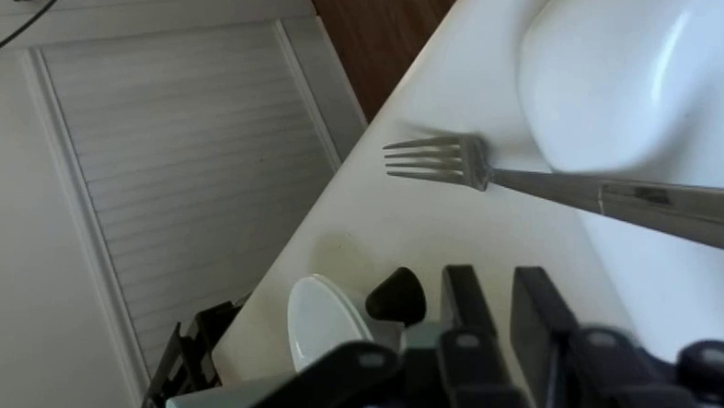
closest between pixel (643, 390) and pixel (145, 77) ... pixel (643, 390)
pixel (149, 168) distance from viewpoint (metres) ... 1.99
distance from pixel (115, 177) to pixel (149, 168) (metres) ... 0.10
pixel (116, 363)/pixel (301, 153) farther from lens ... pixel (301, 153)
